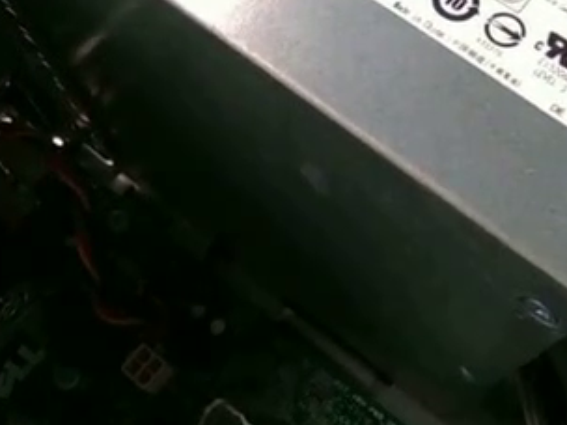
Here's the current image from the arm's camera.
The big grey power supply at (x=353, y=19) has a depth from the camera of 10 centimeters.
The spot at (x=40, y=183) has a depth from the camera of 23 centimeters.
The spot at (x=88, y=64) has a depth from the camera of 17 centimeters.
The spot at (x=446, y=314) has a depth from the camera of 13 centimeters.
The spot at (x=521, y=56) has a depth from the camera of 10 centimeters.
